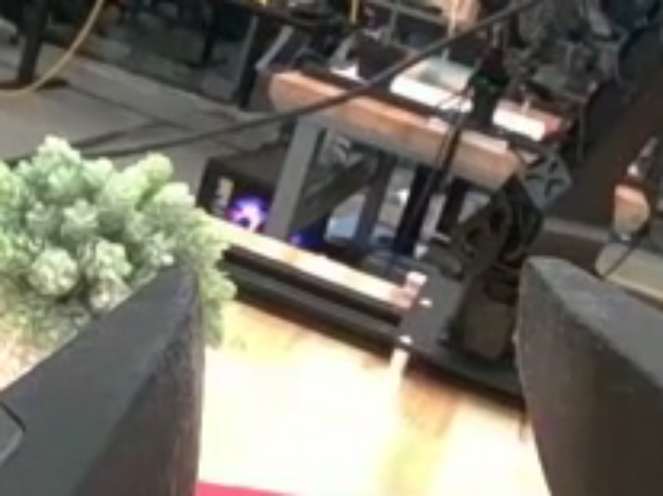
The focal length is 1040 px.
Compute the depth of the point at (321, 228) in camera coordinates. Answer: About 2.61 m.
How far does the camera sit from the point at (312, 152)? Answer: About 2.20 m.
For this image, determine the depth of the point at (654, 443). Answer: About 0.08 m.
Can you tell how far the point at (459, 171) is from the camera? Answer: About 2.01 m.
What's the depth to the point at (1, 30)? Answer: About 4.68 m.
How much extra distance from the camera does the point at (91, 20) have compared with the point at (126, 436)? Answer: About 4.44 m.
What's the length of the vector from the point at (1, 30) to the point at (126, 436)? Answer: About 4.97 m.
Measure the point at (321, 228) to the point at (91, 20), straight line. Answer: About 2.38 m.
